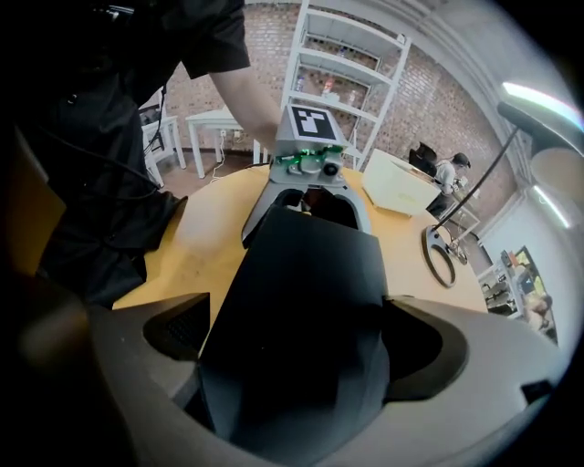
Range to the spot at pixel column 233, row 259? Depth: 18.9 centimetres.
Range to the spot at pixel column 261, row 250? Depth: 9.7 centimetres.
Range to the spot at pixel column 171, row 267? Depth: 15.8 centimetres.
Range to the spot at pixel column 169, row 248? Depth: 17.4 centimetres.
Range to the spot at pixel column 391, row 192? Depth: 29.5 centimetres.
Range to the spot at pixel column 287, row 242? Depth: 10.6 centimetres.
